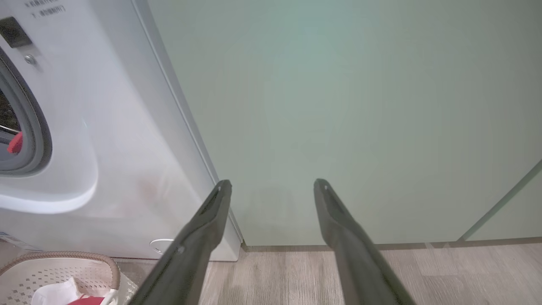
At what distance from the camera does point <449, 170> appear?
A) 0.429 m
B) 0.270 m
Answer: B
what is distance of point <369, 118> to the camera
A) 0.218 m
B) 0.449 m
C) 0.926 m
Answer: A
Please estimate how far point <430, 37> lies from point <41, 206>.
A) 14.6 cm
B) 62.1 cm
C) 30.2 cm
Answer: B
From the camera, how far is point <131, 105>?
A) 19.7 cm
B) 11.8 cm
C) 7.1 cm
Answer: A
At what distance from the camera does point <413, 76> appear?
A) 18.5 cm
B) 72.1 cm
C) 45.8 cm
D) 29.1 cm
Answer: A
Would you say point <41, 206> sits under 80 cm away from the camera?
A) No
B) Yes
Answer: B
